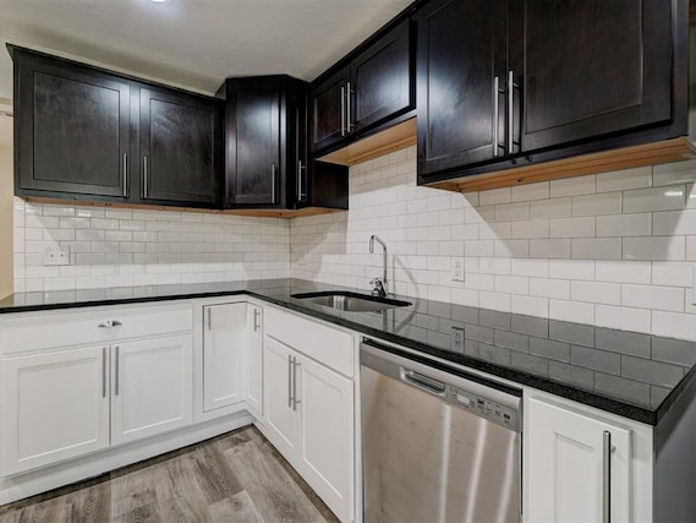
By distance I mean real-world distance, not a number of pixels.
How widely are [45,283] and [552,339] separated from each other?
2.73m

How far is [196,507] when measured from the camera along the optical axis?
175 centimetres

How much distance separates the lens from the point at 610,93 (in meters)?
0.96

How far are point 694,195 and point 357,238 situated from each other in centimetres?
170

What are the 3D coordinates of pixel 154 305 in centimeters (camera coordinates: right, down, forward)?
(-109, 25, 212)

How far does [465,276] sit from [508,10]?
1042mm

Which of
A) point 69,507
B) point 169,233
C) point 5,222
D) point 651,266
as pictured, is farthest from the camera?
point 5,222

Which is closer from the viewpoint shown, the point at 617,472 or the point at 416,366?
the point at 617,472

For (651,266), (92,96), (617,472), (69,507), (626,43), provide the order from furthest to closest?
(92,96), (69,507), (651,266), (626,43), (617,472)

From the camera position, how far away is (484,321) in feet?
4.58

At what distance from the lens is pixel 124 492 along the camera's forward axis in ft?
6.16

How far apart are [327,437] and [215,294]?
3.75 feet

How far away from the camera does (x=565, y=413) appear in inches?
31.0

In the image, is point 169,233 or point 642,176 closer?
point 642,176

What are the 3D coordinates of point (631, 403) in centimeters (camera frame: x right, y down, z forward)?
(53, 26, 67)

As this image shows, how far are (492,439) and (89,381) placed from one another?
6.55 feet

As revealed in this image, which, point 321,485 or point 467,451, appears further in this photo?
point 321,485

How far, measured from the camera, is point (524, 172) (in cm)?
133

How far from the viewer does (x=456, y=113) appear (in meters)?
1.37

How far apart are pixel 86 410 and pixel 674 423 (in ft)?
7.92

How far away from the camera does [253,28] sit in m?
1.97

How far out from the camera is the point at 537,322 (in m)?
1.37

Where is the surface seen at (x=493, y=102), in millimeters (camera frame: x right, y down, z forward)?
(491, -536, 1234)
